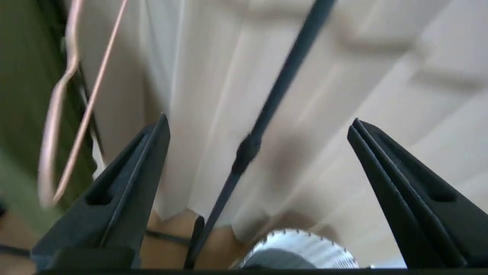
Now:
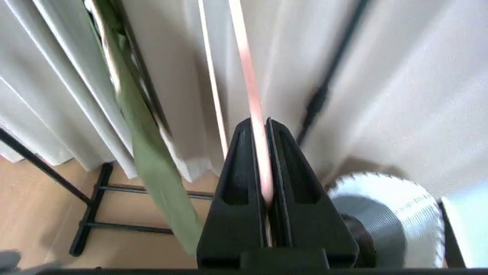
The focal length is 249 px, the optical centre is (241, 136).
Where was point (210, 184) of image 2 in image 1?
hidden
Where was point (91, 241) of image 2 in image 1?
out of view
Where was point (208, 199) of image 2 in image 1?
hidden
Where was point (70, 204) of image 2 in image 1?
out of view
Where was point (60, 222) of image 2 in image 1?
out of view
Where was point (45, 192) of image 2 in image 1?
out of view
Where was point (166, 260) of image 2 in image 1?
out of view
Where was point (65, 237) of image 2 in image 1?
out of view
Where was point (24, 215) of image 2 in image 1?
out of view
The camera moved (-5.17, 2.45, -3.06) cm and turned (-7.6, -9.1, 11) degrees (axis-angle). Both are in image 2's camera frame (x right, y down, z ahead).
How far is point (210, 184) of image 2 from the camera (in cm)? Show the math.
Same point in image 1: hidden, so can't triangulate
Estimated depth ≈ 110.9 cm
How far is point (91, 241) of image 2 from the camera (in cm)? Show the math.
Same point in image 1: out of view, so can't triangulate
Estimated depth ≈ 96.7 cm
